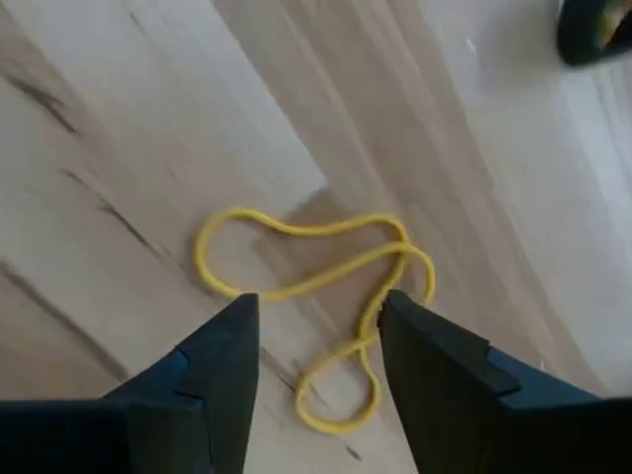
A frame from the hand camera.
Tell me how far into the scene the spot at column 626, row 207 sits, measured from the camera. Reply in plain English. Somewhere near 17.9 centimetres.
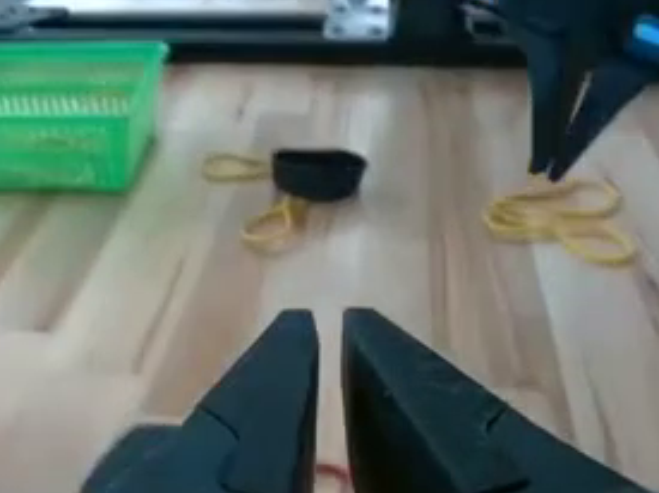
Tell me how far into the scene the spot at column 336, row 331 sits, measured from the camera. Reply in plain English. Somewhere near 35.4 centimetres.
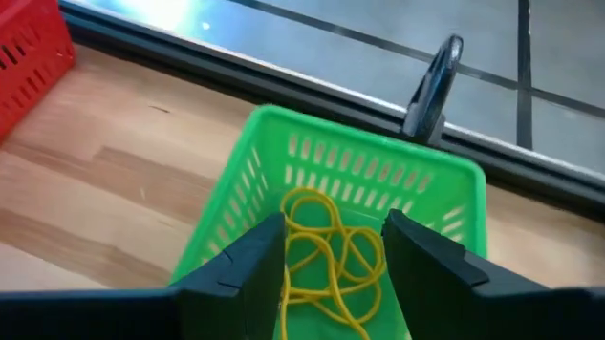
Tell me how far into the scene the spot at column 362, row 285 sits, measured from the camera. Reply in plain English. Somewhere near 16.0 centimetres.
